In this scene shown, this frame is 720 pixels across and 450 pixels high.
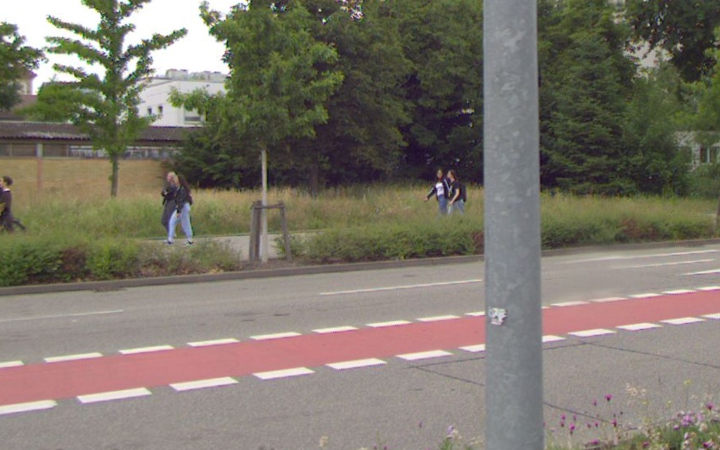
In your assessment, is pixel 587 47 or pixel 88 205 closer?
pixel 88 205

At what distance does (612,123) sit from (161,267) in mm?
25402

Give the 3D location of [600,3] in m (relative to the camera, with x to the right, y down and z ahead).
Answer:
(12.33, -10.88, 42.54)

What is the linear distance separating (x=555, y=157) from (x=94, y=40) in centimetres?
2019

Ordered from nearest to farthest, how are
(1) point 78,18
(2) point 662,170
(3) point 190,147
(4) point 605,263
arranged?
(4) point 605,263 < (1) point 78,18 < (2) point 662,170 < (3) point 190,147

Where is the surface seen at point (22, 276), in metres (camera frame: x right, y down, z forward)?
(-5.47, 0.78, 14.08)

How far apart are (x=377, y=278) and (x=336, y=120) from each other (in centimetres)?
1542

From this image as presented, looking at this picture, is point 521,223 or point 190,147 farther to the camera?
point 190,147

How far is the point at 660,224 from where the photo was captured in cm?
2147

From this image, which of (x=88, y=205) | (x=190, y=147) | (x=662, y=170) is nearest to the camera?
(x=88, y=205)

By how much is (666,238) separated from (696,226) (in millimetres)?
1882

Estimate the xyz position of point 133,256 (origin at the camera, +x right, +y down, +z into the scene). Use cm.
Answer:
(-409, 52, 1557)

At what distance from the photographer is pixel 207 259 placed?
1584 cm

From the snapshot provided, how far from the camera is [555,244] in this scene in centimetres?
1939

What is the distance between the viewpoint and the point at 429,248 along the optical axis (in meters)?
18.2

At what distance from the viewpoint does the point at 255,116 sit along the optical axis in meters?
16.0

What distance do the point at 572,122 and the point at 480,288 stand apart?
2423 cm

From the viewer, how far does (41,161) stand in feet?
112

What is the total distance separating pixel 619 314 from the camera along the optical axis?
9.71 metres

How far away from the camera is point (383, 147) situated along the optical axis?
3147 cm

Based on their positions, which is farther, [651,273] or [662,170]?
[662,170]

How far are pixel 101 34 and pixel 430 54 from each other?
17248 mm

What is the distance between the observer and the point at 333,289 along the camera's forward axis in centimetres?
1251
